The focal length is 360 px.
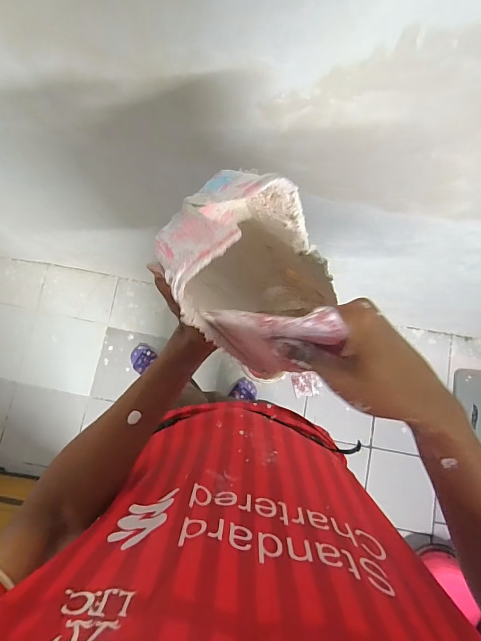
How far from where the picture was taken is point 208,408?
1.868 ft

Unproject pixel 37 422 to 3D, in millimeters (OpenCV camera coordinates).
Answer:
(-787, 396, 1412)

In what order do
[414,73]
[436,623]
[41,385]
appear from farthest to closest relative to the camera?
[41,385] → [414,73] → [436,623]

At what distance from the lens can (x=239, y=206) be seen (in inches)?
13.03

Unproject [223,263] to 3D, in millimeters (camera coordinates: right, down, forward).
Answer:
(-19, -62, 396)

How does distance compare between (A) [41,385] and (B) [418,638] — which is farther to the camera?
(A) [41,385]

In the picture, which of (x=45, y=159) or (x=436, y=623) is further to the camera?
(x=45, y=159)

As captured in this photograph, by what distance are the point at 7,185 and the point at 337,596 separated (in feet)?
4.977

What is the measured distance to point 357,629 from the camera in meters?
0.216

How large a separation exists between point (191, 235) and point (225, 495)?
223 mm

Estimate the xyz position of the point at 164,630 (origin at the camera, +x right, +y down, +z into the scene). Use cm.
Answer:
(-3.9, 15.8, 18.9)

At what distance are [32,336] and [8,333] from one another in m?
0.099

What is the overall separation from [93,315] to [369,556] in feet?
4.613

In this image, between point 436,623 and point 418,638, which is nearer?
point 418,638

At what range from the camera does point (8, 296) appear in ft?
4.976

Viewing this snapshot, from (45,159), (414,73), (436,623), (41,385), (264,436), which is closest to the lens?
(436,623)

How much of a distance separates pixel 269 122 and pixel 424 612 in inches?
20.20

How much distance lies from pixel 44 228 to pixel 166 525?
1447mm

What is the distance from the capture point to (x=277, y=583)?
0.241 metres

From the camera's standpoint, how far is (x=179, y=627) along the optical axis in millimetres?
193

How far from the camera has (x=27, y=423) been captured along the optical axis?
4.606 feet

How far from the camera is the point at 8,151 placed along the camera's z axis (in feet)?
3.710

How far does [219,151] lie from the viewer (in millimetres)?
541
